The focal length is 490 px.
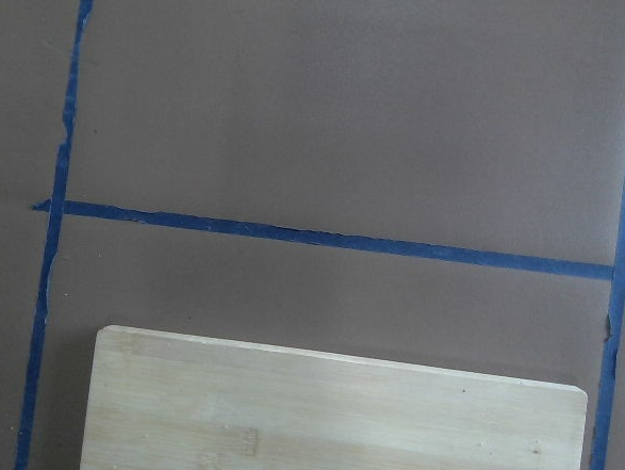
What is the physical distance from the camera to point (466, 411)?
0.33 m

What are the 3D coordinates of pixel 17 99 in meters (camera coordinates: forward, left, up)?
(0.371, 0.221, 0.101)

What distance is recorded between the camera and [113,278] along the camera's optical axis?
36.1 centimetres

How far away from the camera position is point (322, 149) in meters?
0.35

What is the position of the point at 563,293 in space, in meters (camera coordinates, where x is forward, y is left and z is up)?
(0.340, -0.175, -0.041)

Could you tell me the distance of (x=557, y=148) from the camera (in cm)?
34.4

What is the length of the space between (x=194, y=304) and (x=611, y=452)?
0.31m

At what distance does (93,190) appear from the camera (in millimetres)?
365

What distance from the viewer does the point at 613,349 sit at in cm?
33.7

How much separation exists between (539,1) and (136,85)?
29.7 centimetres

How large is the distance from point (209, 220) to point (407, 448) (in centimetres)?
20.9

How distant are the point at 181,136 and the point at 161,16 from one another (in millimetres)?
91

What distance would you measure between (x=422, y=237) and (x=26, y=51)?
1.066 ft

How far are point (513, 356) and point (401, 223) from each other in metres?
0.12

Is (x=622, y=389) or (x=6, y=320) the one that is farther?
(x=6, y=320)

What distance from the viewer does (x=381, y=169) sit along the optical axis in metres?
0.35

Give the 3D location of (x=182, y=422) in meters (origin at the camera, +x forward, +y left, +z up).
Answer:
(0.337, 0.089, -0.128)

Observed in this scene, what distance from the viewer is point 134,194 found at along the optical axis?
0.36m

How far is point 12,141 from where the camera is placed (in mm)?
370
